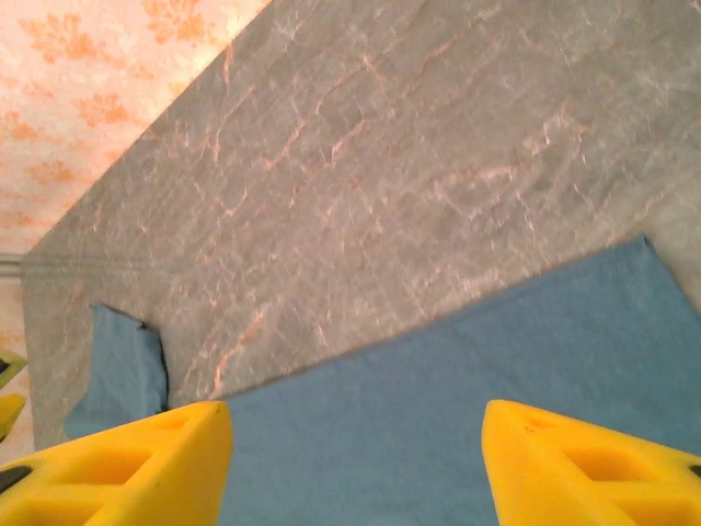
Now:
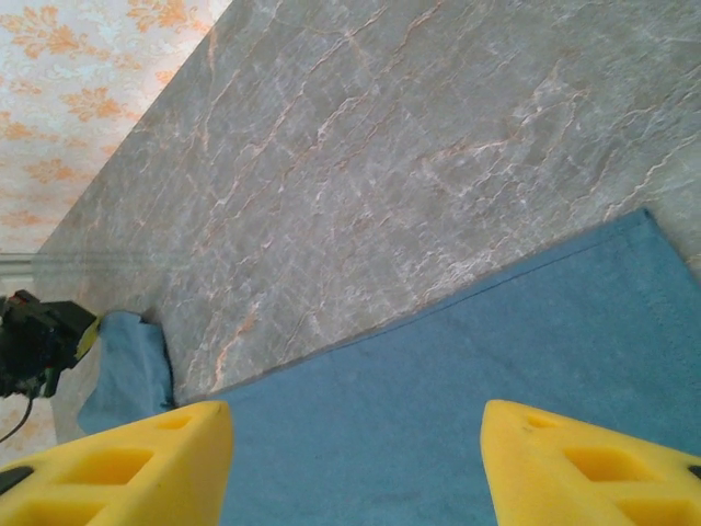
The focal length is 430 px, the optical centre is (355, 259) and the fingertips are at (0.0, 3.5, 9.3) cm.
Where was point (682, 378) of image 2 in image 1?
[678, 395]
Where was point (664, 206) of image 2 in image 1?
[662, 235]
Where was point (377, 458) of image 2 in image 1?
[379, 468]
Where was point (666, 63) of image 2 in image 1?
[665, 106]
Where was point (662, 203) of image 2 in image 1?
[659, 232]
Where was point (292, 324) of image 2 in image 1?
[297, 335]
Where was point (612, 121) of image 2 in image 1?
[616, 156]
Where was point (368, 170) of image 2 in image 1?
[381, 188]
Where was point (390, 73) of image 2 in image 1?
[406, 100]
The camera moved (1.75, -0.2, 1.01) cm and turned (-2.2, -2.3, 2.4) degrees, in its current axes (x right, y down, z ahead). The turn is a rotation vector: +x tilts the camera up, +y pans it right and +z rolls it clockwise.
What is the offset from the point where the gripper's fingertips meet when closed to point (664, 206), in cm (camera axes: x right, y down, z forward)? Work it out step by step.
Same point in image 1: (662, 235)
Lens distortion: small
With the camera's turn undone = (662, 235) rotated by (2.2, 2.3, -2.4) degrees = (688, 204)
Disparity in x = 688 − 664 = 24 px
Pixels from centre = 688 − 355 = 333 px
Depth = (focal length × move right − pixels from centre × move ahead) / disparity = (430 × 1.75 − 333 × 1.01) / 24 = (752.5 − 336.33) / 24 = 416.17 / 24 = 17.3 cm
Right of the camera ≈ 12.6 cm
Down from the camera ≈ -2.2 cm
Offset = (right, down, depth) − fingertips = (12.6, -2.2, 17.3) − (0.0, 3.5, 9.3) = (12.6, -5.7, 8.0) cm
If I closed now, would that point be between the fingertips? no
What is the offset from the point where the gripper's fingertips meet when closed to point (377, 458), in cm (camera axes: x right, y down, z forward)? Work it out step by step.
Same point in image 1: (379, 468)
Lens distortion: small
With the camera's turn undone = (379, 468) rotated by (2.2, 2.3, -2.4) degrees = (404, 447)
Disparity in x = 404 − 377 = 27 px
Pixels from centre = 404 − 355 = 49 px
Depth = (focal length × move right − pixels from centre × move ahead) / disparity = (430 × 1.75 − 49 × 1.01) / 27 = (752.5 − 49.49) / 27 = 703.01 / 27 = 26.0 cm
Right of the camera = (x − centre x) × depth / focal length = (377 − 355) × 26.0 / 430 = 1.3 cm
Down from the camera = (y − centre y) × depth / focal length = (458 − 259) × 26.0 / 430 = 12.0 cm
Offset = (right, down, depth) − fingertips = (1.3, 12.0, 26.0) − (0.0, 3.5, 9.3) = (1.3, 8.5, 16.7) cm
If I closed now, would that point be between the fingertips? no
